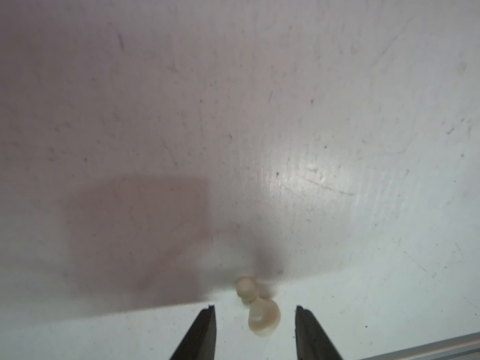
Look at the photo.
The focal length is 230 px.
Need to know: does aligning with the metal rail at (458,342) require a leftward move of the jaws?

No.

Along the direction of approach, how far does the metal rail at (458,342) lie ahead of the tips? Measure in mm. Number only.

46

